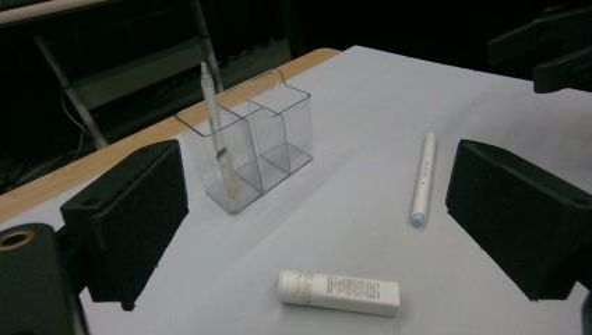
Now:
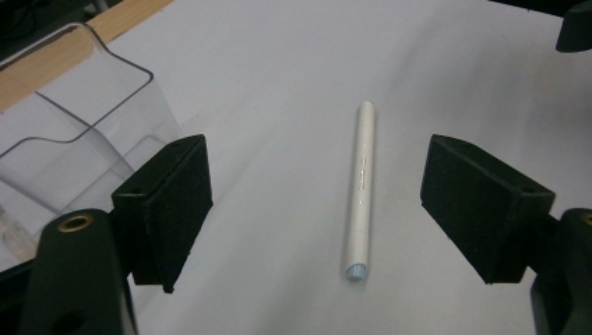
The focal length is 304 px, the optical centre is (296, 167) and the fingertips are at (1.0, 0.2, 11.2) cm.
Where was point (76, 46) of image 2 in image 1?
[269, 81]
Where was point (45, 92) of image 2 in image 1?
[252, 101]
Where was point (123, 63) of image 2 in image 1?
[292, 89]
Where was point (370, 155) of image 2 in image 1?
[431, 160]
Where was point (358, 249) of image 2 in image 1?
[420, 206]
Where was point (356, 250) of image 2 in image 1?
[419, 206]
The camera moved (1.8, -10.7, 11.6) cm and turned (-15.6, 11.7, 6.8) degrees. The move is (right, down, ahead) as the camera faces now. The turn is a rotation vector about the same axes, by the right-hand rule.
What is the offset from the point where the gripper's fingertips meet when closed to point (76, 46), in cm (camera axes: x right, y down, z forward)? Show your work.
Match in image 1: (269, 81)
Lens distortion: small
With the camera's turn undone = (269, 81) rotated by (15.6, -11.7, -6.8) degrees = (179, -17)
Disparity in x = 179 - 76 = 103 px
Pixels from centre = 179 - 296 = -117 px
Depth = (focal length · move right - pixels from centre · move ahead) / disparity = (304 · 1.8 - (-117) · 11.6) / 103 = (547.2 - (-1357.2)) / 103 = 1904.4 / 103 = 18.5 cm
Right of the camera ≈ -13.5 cm
Down from the camera ≈ -7.5 cm
From the fingertips = (right, down, depth) - fingertips = (-13.5, -7.5, 18.5) - (1.0, 0.2, 11.2) = (-14.5, -7.7, 7.3) cm
Between the fingers? no
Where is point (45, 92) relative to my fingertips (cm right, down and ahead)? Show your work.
Match in image 1: (252, 101)
Lens distortion: small
With the camera's turn undone = (252, 101) rotated by (15.6, -11.7, -6.8) degrees = (162, 10)
Disparity in x = 162 - 45 = 117 px
Pixels from centre = 162 - 296 = -134 px
Depth = (focal length · move right - pixels from centre · move ahead) / disparity = (304 · 1.8 - (-134) · 11.6) / 117 = (547.2 - (-1554.4)) / 117 = 2101.6 / 117 = 18.0 cm
Right of the camera = (x - centre x) · depth / focal length = (45 - 296) · 18.0 / 304 = -14.9 cm
Down from the camera = (y - centre y) · depth / focal length = (92 - 167) · 18.0 / 304 = -4.4 cm
From the fingertips = (right, down, depth) - fingertips = (-14.9, -4.4, 18.0) - (1.0, 0.2, 11.2) = (-15.9, -4.6, 6.8) cm
Between the fingers? no
